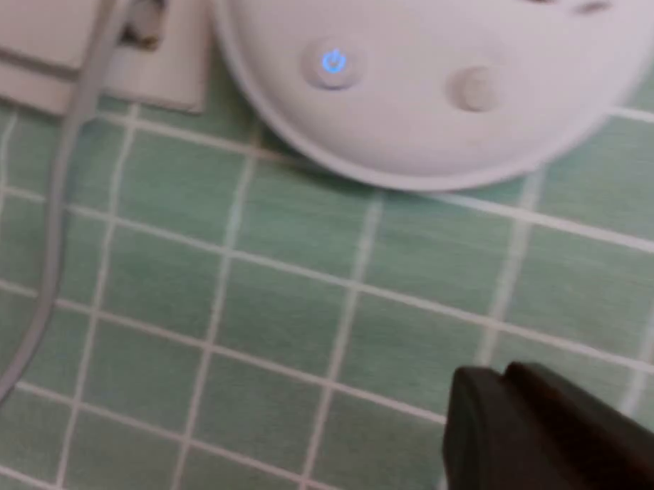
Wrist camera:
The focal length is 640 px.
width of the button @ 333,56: 1.9 cm
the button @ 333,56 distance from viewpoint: 19.3 cm
